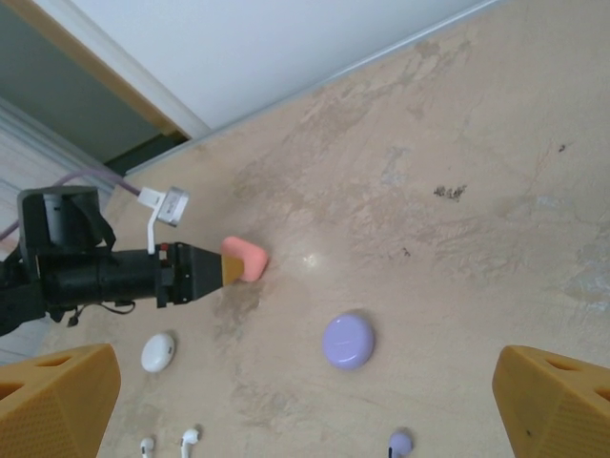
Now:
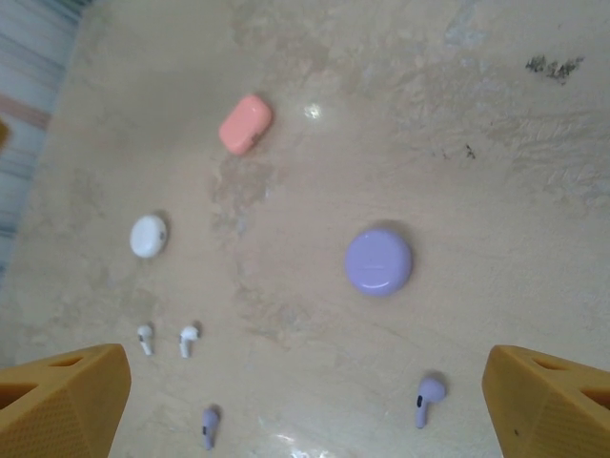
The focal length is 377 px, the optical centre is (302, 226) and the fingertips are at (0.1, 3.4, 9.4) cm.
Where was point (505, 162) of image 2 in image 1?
[430, 255]
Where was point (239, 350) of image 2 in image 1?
[236, 445]
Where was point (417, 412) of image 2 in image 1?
out of view
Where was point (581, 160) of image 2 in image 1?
[478, 248]
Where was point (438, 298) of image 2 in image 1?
[397, 364]
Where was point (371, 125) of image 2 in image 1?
[336, 242]
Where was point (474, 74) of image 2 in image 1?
[402, 201]
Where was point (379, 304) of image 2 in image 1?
[353, 378]
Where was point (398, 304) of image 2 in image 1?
[367, 375]
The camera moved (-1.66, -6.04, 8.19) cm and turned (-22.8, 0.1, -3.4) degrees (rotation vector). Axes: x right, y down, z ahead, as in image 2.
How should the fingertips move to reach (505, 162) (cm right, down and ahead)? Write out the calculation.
Same point in image 1: (430, 255)
Lens distortion: small
Corrected for the turn = (430, 255) rotated by (22.8, -0.1, 3.4) degrees = (438, 109)
Disparity in x = 438 − 505 = -67 px
Pixels from centre = 438 − 302 = 136 px
Depth = (focal length × move right − pixels from centre × move ahead) / disparity = (377 × (-1.66) − 136 × 8.19) / (-67) = (-625.82 − 1113.84) / (-67) = -1739.66 / (-67) = 26.0 cm
Right of the camera = (x − centre x) × depth / focal length = (505 − 302) × 26.0 / 377 = 14.0 cm
Down from the camera = (y − centre y) × depth / focal length = (162 − 226) × 26.0 / 377 = -4.4 cm
Offset = (right, down, depth) − fingertips = (14.0, -4.4, 26.0) − (0.1, 3.4, 9.4) = (13.9, -7.8, 16.6) cm
Is that point where the fingertips would close? no
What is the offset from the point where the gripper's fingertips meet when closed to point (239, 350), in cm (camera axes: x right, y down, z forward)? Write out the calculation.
Same point in image 1: (236, 445)
Lens distortion: small
Corrected for the turn = (236, 445) rotated by (22.8, -0.1, 3.4) degrees = (237, 271)
Disparity in y = 271 − 350 = -79 px
Pixels from centre = 271 − 226 = 45 px
Depth = (focal length × move down − pixels from centre × move ahead) / disparity = (377 × (-6.04) − 45 × 8.19) / (-79) = (-2277.08 − 368.55) / (-79) = -2645.63 / (-79) = 33.5 cm
Right of the camera = (x − centre x) × depth / focal length = (239 − 302) × 33.5 / 377 = -5.6 cm
Down from the camera = (y − centre y) × depth / focal length = (350 − 226) × 33.5 / 377 = 11.0 cm
Offset = (right, down, depth) − fingertips = (-5.6, 11.0, 33.5) − (0.1, 3.4, 9.4) = (-5.7, 7.6, 24.1) cm
Is that point where the fingertips would close? no
